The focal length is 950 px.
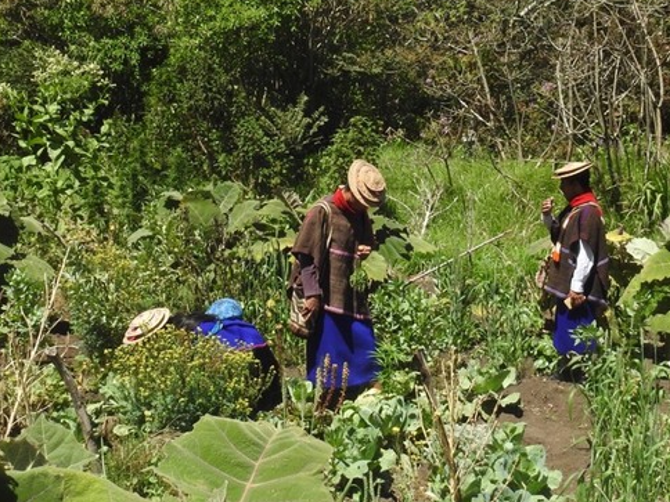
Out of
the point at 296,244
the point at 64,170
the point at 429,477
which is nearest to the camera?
the point at 429,477

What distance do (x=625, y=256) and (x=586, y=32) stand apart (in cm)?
505

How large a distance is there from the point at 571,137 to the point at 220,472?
9.48 metres

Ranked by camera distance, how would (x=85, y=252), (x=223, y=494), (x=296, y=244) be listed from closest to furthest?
(x=223, y=494) → (x=296, y=244) → (x=85, y=252)

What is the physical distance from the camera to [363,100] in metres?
15.0

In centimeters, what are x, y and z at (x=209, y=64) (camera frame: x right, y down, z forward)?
(-155, -232, 1165)

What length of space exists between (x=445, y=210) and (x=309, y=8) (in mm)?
5808

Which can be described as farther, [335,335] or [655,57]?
[655,57]

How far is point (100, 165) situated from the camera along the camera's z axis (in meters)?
8.66

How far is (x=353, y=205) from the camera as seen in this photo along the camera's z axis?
5.60 metres

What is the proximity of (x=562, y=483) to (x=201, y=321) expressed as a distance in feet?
7.97

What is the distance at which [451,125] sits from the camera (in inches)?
529

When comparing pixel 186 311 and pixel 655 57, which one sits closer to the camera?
pixel 186 311

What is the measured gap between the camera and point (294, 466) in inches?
51.3

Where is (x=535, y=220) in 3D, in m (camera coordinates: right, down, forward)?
(1.90, -0.29, 8.99)

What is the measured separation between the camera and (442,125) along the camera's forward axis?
1336 centimetres

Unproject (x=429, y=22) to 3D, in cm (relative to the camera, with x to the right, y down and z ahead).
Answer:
(142, -342, 1404)

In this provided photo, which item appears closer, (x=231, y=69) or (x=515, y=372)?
(x=515, y=372)

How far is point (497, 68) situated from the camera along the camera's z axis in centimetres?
1291

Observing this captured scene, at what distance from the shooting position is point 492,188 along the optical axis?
10.1 m

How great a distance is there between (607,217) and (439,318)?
11.7ft

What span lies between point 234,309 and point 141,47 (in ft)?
32.0

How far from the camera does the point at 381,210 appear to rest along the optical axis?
28.0 feet
